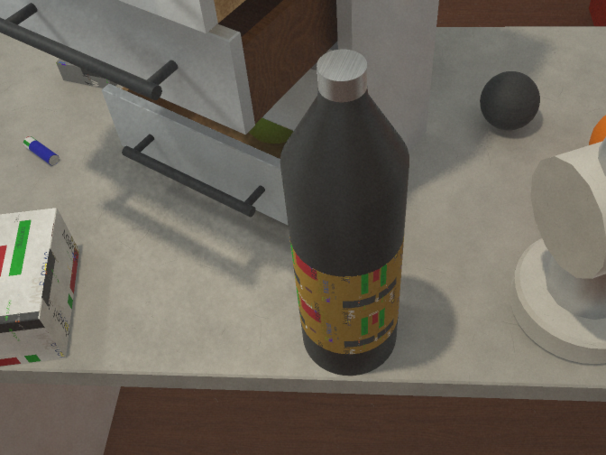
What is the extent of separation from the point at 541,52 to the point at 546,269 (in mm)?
375

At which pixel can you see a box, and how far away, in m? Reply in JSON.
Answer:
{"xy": [22, 288], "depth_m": 0.627}

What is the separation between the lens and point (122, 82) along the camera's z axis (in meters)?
0.498

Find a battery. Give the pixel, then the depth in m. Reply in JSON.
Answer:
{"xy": [41, 151], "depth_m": 0.819}

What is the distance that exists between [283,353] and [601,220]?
305 millimetres

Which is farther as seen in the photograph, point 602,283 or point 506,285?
point 506,285

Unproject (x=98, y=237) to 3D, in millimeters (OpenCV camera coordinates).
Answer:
(-216, 11, 749)

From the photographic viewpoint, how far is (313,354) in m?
0.628

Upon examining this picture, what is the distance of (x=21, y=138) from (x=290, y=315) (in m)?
0.421

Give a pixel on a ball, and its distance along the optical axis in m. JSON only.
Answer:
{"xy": [509, 100], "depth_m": 0.762}

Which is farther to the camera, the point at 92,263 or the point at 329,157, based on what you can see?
the point at 92,263

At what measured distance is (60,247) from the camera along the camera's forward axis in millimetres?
683

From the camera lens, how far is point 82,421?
1.455m

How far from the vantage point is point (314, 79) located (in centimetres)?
59.9

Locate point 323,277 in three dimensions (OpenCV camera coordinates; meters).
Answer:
(0.015, 0.037, 0.516)

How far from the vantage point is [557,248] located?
557mm

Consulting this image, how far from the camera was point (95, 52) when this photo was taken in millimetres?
562

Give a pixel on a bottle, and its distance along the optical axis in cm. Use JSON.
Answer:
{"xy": [346, 219], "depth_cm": 45.7}

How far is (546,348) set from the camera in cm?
62.4

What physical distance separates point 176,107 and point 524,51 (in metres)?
0.450

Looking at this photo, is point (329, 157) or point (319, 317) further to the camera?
point (319, 317)
